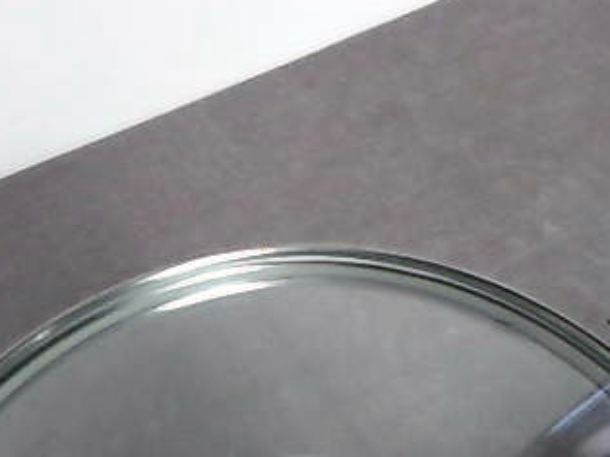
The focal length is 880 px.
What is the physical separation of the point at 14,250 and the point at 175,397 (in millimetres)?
397

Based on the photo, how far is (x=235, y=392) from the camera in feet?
0.547

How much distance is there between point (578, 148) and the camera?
57.3cm

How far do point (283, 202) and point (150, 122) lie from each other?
118mm

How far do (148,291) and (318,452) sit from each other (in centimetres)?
4.6

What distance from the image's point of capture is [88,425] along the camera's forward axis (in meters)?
0.156

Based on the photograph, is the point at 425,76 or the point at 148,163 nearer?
the point at 148,163

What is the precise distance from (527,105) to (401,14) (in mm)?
128

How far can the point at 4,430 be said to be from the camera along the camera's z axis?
0.152 meters

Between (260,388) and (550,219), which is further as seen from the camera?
(550,219)

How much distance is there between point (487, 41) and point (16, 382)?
547 mm

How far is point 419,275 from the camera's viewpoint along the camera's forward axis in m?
0.173

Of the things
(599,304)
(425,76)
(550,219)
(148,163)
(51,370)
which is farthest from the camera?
(425,76)

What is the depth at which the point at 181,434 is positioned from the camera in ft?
0.530

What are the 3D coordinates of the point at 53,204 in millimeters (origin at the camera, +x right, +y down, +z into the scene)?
(-157, -15, 554)

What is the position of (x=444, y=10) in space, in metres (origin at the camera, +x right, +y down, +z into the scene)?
(0.103, -0.161, 0.671)

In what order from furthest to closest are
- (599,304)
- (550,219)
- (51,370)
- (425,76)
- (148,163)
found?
(425,76)
(148,163)
(550,219)
(599,304)
(51,370)

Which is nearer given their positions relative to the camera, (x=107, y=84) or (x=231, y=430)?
(x=231, y=430)

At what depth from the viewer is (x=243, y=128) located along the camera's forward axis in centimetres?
59.7

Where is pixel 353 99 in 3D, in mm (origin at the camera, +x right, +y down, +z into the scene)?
(33, -87, 610)

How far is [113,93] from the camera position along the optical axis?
1.868 feet

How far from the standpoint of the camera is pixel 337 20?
0.637 meters
